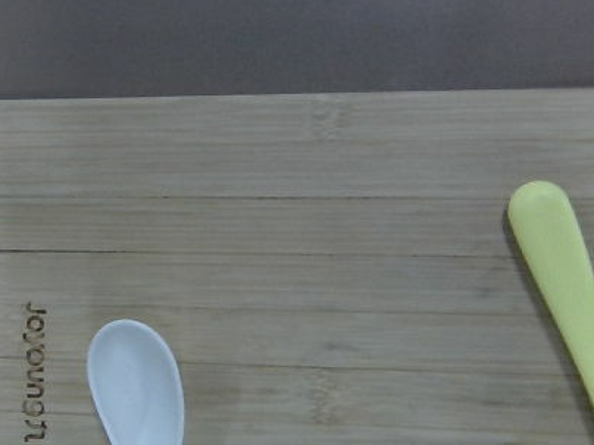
Operator: How far apart, point to point, are the spot at (111, 113) and the spot at (410, 72) (centimetres)? Digits only.
Robot: 12.4
Operator: How far apart, point to point, are the spot at (2, 238) and the spot at (100, 269) (centimetres)? Digits only.
Robot: 4.4
Operator: How far apart, point to point, are the spot at (488, 392) and the spot at (224, 356) (centimetres)? Digits only.
Robot: 10.3
Operator: Is it more than 12cm from the camera to the spot at (215, 257)?
Robot: yes
Operator: Estimate the distance between the camera and the spot at (488, 392). In centimetres, please. Digits only.
Robot: 26.5
Operator: What's the camera's distance to the spot at (100, 269) (centimetres)? Digits only.
Robot: 27.2
